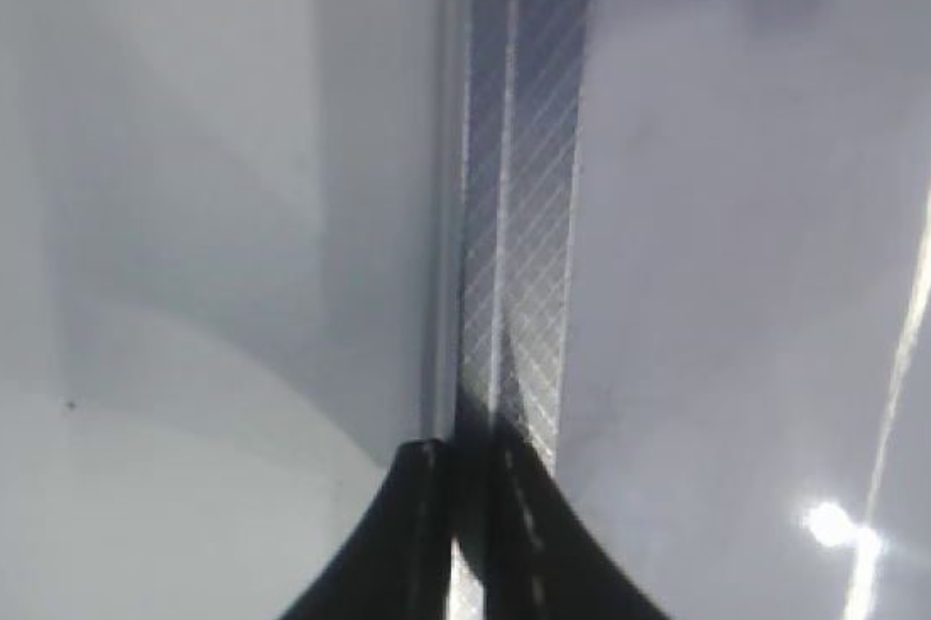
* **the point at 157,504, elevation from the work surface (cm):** 0
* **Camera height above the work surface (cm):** 11
